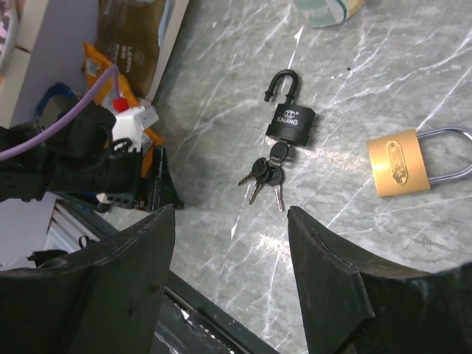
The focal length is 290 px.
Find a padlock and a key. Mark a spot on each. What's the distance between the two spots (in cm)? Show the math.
Padlock: pixel (292, 121), depth: about 37.4 cm
Key: pixel (279, 151), depth: about 38.9 cm
Gap in the image plane: about 4.1 cm
Depth gap = 38.9 - 37.4 = 1.5 cm
Total distance = sqrt(gap in the image plane^2 + depth gap^2) = sqrt(4.1^2 + 1.5^2) = 4.4 cm
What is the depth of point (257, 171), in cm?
41.2
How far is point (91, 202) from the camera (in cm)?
60.3
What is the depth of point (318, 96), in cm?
38.9
